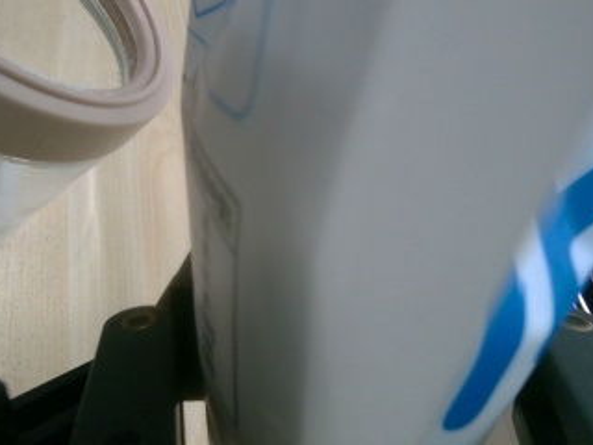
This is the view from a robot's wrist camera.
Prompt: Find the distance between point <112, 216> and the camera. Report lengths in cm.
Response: 18.5

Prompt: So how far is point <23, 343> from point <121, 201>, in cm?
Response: 7.8

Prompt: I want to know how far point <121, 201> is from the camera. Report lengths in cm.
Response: 19.2

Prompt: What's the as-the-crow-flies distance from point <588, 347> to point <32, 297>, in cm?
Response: 16.1

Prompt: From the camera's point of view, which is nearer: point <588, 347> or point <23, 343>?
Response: point <588, 347>

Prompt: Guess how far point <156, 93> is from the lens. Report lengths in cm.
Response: 9.4

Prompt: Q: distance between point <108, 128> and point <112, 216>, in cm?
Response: 11.2

